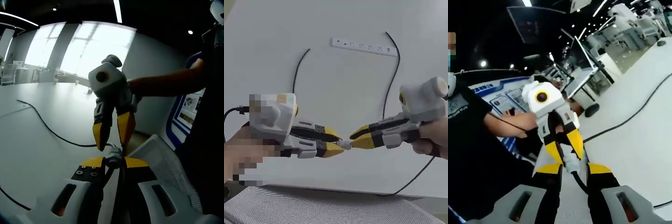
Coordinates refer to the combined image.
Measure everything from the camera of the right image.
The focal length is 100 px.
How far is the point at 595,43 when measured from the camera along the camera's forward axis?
3.903 m

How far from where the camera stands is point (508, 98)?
225.3 centimetres

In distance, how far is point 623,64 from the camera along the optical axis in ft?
7.210

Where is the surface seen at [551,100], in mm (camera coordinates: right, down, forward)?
(-16, -22, 197)

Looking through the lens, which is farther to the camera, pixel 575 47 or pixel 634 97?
pixel 575 47

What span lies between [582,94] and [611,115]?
1.567m

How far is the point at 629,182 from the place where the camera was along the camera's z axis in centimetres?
14.7

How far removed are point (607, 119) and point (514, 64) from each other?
13.025 ft

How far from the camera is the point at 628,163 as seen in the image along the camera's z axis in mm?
188

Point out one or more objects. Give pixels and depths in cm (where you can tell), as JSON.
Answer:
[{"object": "thin black cable", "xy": [579, 179]}, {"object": "gland", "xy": [571, 163], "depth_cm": 11.0}]

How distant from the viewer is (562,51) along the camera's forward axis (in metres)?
4.342

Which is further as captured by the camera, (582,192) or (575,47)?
(575,47)

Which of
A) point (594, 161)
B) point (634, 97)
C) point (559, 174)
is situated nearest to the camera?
point (559, 174)

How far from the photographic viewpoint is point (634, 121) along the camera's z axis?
25.9 cm

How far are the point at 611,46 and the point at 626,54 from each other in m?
1.327

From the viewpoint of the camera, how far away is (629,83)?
409mm

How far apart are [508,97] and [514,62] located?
70.45 inches

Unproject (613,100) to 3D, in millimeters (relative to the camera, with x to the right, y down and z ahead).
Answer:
(265, -60, 441)
